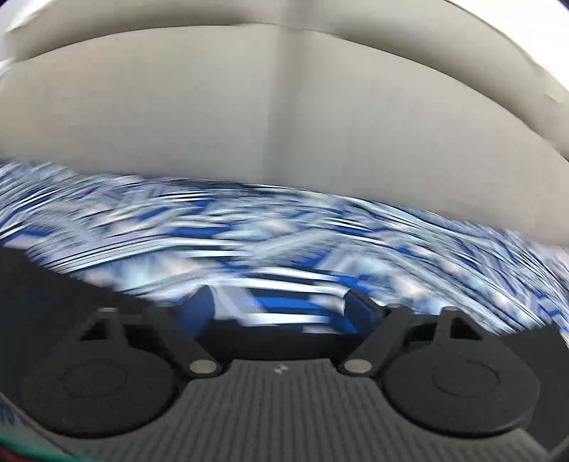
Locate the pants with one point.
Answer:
(43, 288)

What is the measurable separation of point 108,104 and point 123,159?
8.2 centimetres

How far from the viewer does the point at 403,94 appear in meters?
0.302

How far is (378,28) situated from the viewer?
29.1 cm

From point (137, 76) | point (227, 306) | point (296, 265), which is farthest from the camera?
point (137, 76)

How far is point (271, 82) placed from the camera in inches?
12.00

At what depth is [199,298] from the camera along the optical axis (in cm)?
10.6

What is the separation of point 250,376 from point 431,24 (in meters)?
0.475

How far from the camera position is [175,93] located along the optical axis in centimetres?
28.5

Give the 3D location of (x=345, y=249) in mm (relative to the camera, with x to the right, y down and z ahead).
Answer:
(51, 19, 208)

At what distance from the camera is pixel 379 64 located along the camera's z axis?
0.298m

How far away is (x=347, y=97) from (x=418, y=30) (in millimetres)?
182

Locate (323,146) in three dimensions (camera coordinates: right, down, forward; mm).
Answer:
(54, -103, 331)

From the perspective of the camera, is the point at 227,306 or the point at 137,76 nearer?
the point at 227,306

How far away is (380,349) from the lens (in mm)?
63

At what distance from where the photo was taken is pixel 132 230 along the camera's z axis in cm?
18.3

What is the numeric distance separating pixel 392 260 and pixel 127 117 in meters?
0.348

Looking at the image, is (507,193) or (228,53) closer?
(228,53)
